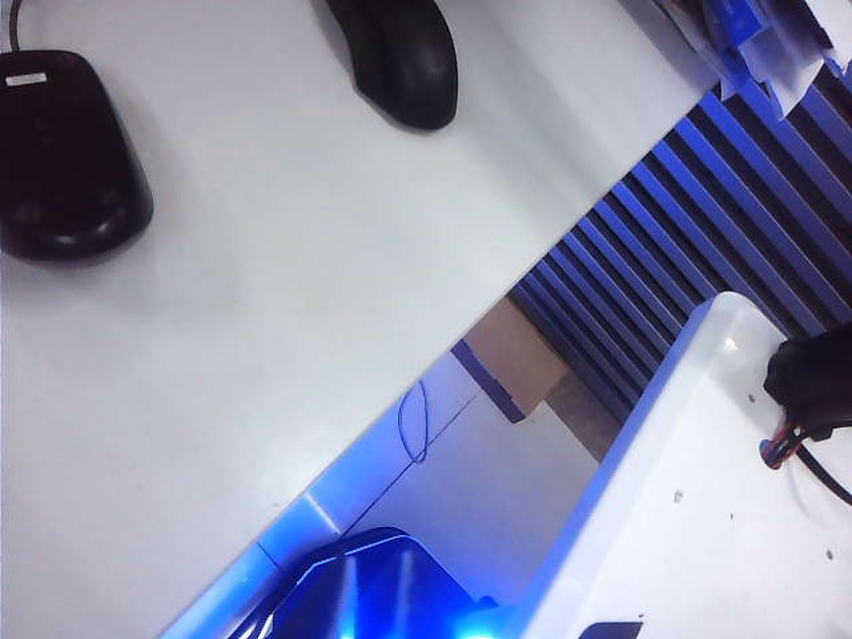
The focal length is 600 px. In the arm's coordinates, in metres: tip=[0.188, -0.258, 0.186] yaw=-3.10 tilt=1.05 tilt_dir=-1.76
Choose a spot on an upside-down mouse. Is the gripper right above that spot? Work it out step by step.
Upside-down mouse: pixel (60, 152)
Spot straight below the gripper: (238, 612)
Gap right in the picture ≈ -0.097 m
Gap up in the picture ≈ 0.148 m
Picture right, in the arm's axes = (cos(yaw), sin(yaw)) = (cos(-3.10), sin(-3.10)) = (-0.999, -0.042)
Picture up, in the arm's axes = (-sin(yaw), cos(yaw)) = (0.042, -0.999)
Move = gap right × picture right + gap up × picture up = -0.097 × (-0.999, -0.042) + 0.148 × (0.042, -0.999) = (0.103, -0.144) m
New position = tip + move = (0.188, -0.258) + (0.103, -0.144) = (0.291, -0.402) m
Length of the move = √(0.103² + (-0.144)²) = 0.177 m
Lined up (within 0.02 m)? 0.177 ≥ 0.02, so no
